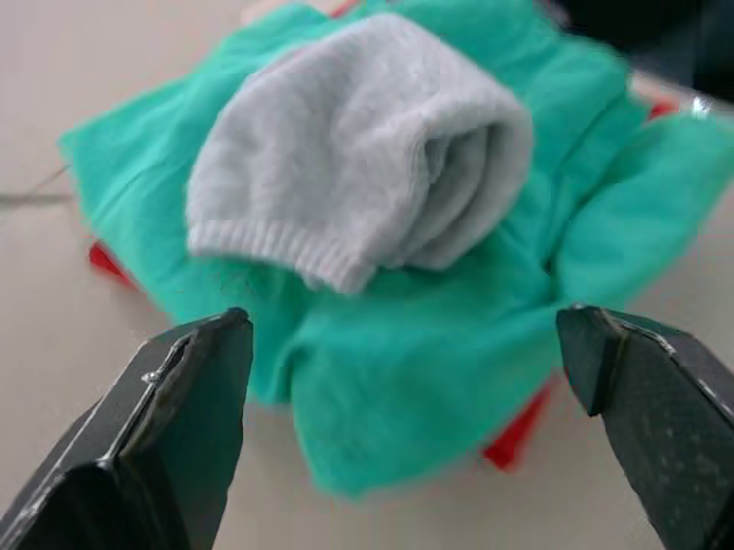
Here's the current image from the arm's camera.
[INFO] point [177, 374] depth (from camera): 6.6 cm
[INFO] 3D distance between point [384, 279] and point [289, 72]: 7.9 cm
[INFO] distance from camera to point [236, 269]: 16.8 cm
